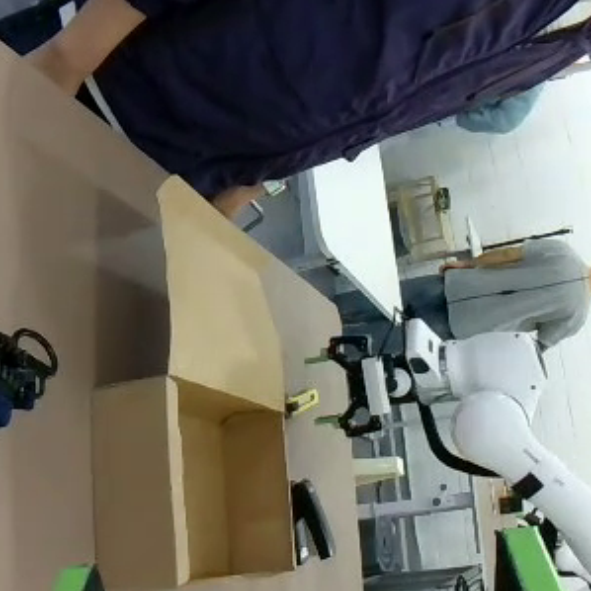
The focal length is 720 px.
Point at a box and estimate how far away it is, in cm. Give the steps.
Pixel: (220, 530)
Endpoints: (173, 180), (196, 577)
Size in the image = √((196 - 173)² + (577 - 180)²) = 398 px
Actual size ≈ 41.5 cm
Distance from the camera = focal length × actual size / size in the image = 720 × 41.5 / 398 = 75.1 cm
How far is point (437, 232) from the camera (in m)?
4.31
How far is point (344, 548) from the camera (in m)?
1.16
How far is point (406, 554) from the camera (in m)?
3.45
